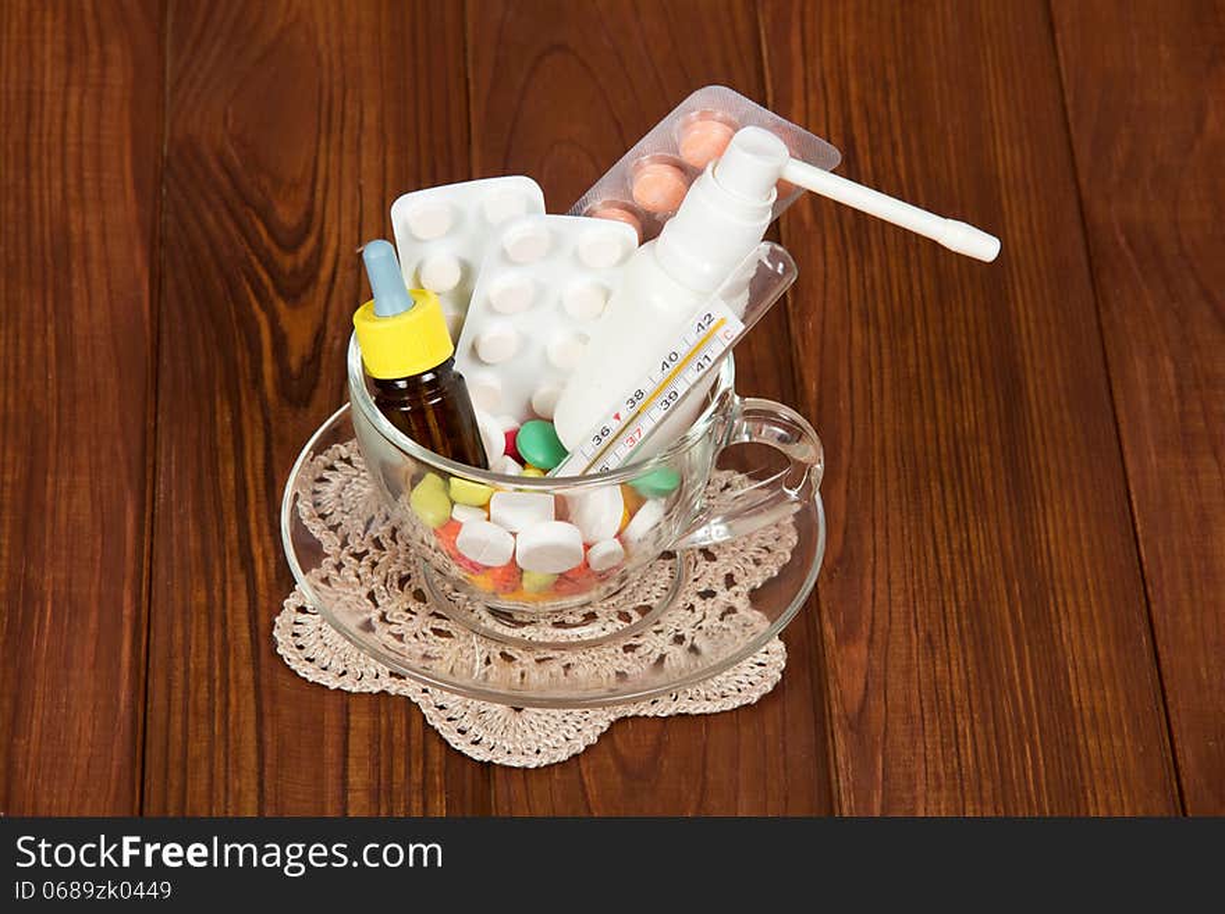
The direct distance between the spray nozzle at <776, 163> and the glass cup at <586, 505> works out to 10.3 cm.
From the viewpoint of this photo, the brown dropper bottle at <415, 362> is 63.0 cm away.
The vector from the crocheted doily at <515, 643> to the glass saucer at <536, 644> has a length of 0.6 cm.
